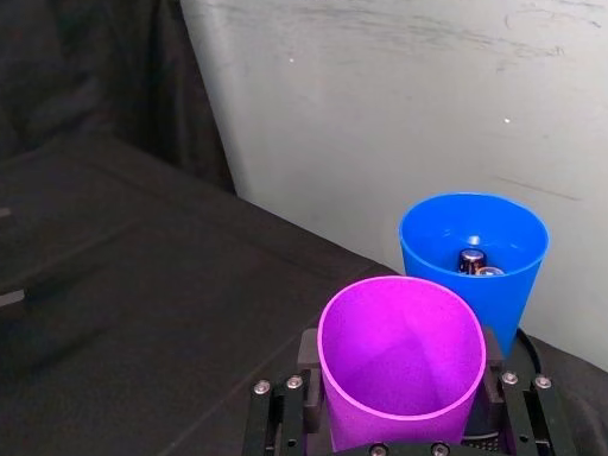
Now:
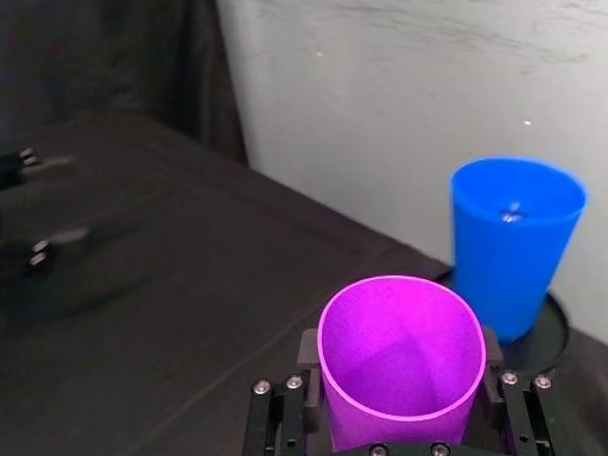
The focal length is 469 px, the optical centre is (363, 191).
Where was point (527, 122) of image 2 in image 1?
[507, 120]
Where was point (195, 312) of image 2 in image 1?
[159, 359]
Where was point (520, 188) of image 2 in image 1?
[478, 225]
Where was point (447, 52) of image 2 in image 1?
[419, 52]
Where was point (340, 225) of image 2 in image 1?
[313, 247]
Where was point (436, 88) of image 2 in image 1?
[411, 89]
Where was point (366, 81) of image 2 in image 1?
[340, 85]
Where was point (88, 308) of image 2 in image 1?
[46, 362]
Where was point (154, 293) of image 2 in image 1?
[117, 340]
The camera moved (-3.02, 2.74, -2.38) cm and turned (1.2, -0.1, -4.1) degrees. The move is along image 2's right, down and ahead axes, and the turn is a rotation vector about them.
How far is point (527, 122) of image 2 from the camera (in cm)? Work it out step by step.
Match in image 1: (507, 120)
Lens distortion: small
With the camera's turn undone = (507, 120) rotated by (-1.2, 0.1, 4.1) degrees = (512, 140)
Disparity in y = 140 - 122 = 18 px
Pixels from centre = 140 - 191 = -51 px
Depth = (focal length × move down - pixels from centre × move ahead) / disparity = (469 × 2.74 - (-51) × (-2.38)) / 18 = (1285.06 - 121.38) / 18 = 1163.68 / 18 = 64.6 cm
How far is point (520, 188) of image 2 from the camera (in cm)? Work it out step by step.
Match in image 1: (478, 225)
Lens distortion: small
With the camera's turn undone = (478, 225) rotated by (-1.2, 0.1, 4.1) degrees = (476, 243)
Disparity in y = 243 - 188 = 55 px
Pixels from centre = 243 - 191 = 52 px
Depth = (focal length × move down - pixels from centre × move ahead) / disparity = (469 × 2.74 - 52 × (-2.38)) / 55 = (1285.06 - (-123.76)) / 55 = 1408.82 / 55 = 25.6 cm
